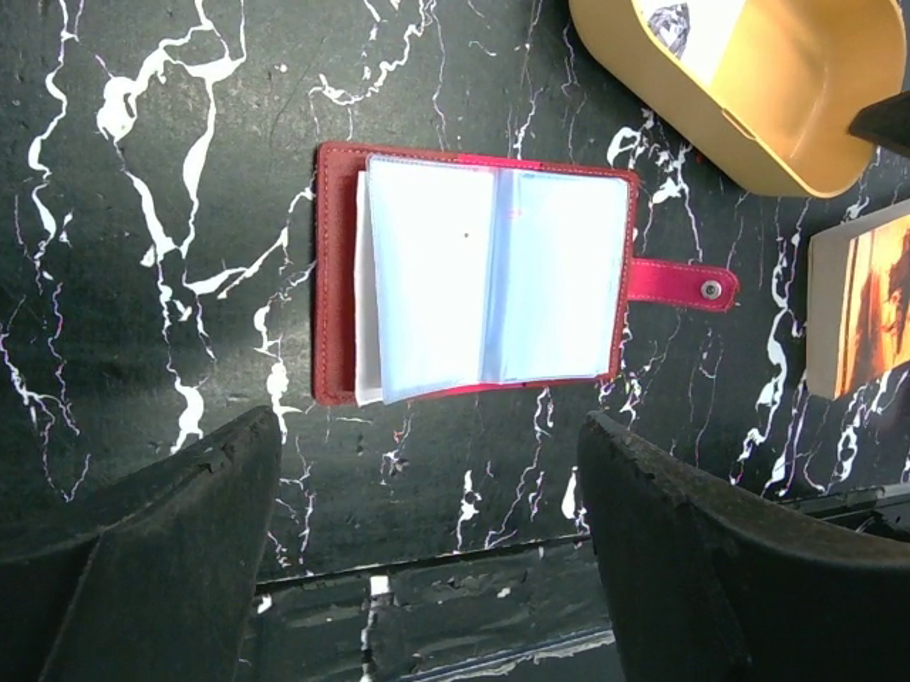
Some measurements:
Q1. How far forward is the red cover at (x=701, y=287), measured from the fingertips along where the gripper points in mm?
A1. 132

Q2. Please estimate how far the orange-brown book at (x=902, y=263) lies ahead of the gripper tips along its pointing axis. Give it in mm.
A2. 205

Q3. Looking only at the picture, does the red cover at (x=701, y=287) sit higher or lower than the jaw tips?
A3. higher

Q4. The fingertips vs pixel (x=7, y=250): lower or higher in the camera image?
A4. lower

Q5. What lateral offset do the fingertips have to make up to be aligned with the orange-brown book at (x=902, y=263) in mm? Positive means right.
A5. 297

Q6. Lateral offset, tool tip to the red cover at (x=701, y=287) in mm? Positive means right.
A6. 132

